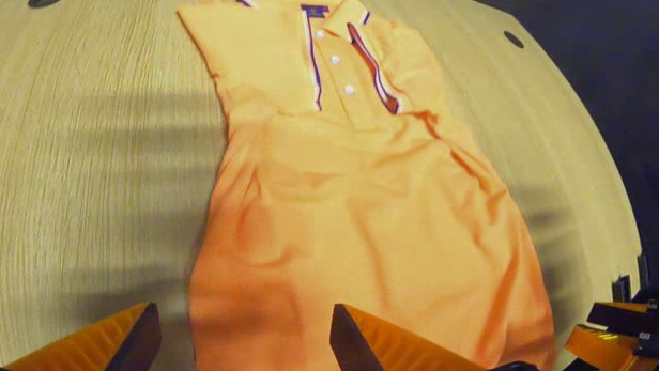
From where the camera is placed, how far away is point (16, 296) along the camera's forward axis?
6.06 inches

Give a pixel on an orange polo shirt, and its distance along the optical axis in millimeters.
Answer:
[364, 229], 274 millimeters

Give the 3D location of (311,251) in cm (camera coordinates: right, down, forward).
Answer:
(-1.2, 5.6, 25.1)

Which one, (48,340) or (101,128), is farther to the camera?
(101,128)

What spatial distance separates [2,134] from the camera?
193 mm

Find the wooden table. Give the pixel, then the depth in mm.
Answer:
(43,186), 195 mm

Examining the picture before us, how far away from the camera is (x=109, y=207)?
0.696ft

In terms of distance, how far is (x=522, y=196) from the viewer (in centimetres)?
37.2

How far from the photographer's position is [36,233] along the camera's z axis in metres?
0.180

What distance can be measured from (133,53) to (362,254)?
30.7cm

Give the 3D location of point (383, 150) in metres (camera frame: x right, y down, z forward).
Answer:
(0.052, -0.037, 0.318)

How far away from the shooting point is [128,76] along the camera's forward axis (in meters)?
0.266

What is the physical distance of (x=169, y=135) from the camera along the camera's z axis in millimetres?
256

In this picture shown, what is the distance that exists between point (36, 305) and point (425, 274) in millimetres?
304

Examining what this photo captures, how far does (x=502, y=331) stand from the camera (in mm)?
267

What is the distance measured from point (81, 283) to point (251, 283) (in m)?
0.122

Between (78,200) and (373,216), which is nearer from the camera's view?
(78,200)

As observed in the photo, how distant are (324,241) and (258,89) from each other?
0.168 meters

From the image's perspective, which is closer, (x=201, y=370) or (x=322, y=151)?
(x=201, y=370)
